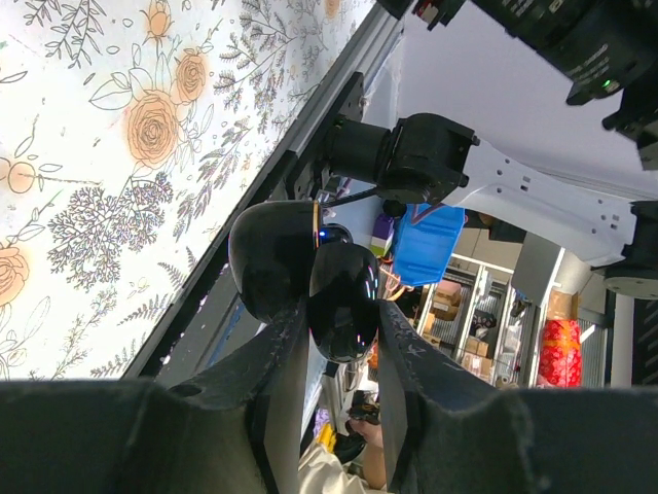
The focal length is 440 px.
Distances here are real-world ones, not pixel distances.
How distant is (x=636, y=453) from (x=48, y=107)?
218 millimetres

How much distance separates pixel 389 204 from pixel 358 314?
812 millimetres

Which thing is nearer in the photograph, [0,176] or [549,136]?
[0,176]

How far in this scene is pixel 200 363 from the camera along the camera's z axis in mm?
369

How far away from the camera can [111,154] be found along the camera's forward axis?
0.222m

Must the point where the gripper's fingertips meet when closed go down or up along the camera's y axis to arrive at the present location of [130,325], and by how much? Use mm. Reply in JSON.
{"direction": "down", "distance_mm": 27}

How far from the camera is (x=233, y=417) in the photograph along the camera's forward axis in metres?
0.049

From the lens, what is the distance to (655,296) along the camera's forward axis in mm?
435

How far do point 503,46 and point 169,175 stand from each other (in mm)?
590

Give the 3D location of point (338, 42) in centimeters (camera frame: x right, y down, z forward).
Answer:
(1.1, -21.3, 46.2)

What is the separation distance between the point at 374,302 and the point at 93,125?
0.526ft

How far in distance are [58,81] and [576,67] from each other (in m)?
0.267

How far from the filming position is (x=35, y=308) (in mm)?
205

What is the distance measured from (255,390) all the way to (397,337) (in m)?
0.042

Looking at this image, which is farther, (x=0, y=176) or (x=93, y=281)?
(x=93, y=281)

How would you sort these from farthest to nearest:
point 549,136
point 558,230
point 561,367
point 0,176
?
1. point 561,367
2. point 549,136
3. point 558,230
4. point 0,176

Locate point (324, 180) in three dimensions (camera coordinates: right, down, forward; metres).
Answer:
(-0.004, -0.073, 0.489)

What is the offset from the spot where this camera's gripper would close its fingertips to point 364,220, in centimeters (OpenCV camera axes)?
(6.1, -6.8, 65.7)

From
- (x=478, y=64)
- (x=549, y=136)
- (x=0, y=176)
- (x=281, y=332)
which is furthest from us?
(x=549, y=136)

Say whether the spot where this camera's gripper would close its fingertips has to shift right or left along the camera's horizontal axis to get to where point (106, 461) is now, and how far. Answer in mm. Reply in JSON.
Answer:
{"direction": "left", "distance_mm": 20}

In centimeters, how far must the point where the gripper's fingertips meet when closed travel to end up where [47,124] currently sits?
14.5

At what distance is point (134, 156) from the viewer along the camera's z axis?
23.7cm

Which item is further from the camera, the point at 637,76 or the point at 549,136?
the point at 549,136

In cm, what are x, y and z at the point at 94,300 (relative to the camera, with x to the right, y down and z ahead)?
(-12.4, 2.8, 23.8)

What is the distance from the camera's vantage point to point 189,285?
1.055 ft

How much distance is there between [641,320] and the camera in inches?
159.62

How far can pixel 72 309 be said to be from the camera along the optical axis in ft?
0.741
